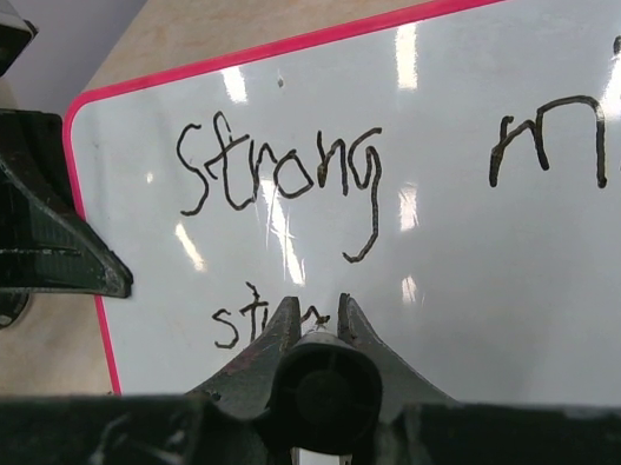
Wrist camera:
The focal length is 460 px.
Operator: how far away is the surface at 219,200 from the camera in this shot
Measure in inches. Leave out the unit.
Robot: 9.0
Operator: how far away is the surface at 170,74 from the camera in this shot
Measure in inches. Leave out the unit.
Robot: 8.9
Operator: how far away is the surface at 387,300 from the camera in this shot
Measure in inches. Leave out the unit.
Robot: 7.7
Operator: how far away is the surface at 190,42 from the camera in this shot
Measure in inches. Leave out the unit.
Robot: 26.7
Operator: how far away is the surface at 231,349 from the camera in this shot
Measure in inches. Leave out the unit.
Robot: 9.5
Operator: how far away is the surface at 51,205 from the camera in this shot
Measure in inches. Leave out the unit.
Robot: 10.3
